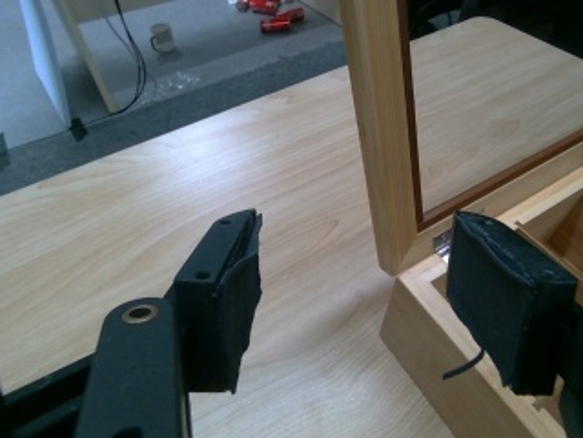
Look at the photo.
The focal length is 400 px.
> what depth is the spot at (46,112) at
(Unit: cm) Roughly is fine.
158
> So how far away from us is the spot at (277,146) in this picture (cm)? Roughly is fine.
38
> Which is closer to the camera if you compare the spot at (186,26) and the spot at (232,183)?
spot at (232,183)
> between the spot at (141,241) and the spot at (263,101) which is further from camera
spot at (263,101)
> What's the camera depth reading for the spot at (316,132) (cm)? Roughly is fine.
39
